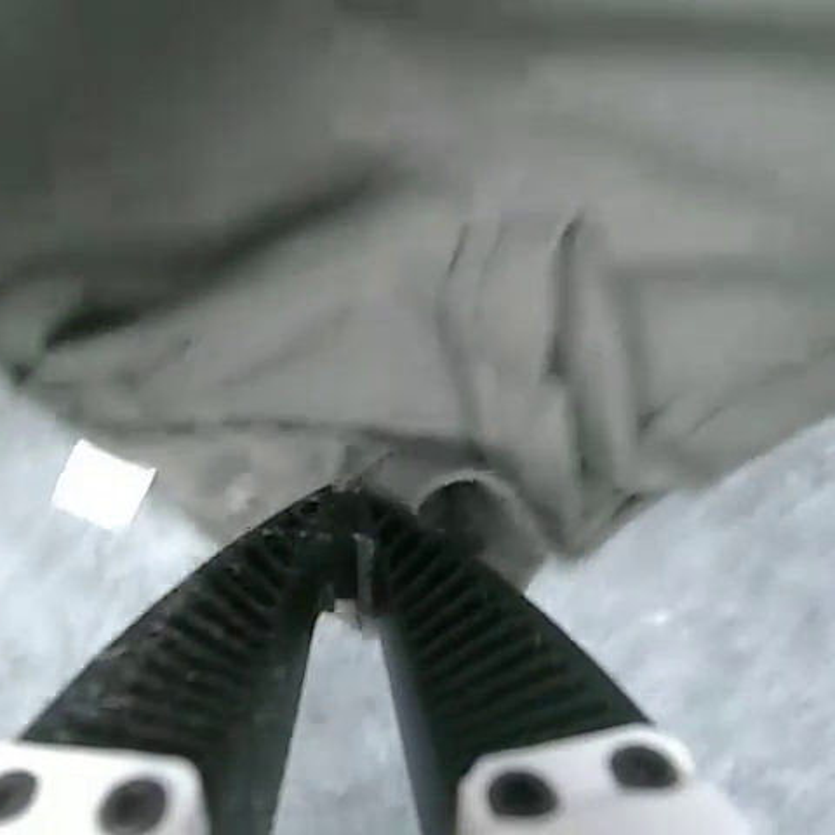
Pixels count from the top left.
Planning a pinch grasp on the small white tag @ x=101, y=486: how wide is it, in cm? Return JSON.
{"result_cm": 1.8}
At what distance from the camera does the small white tag @ x=101, y=486 appear, in cm? Return JSON.
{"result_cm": 17.8}
Quick one: depth of the shirt @ x=435, y=333, in cm? Return JSON.
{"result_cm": 15.6}
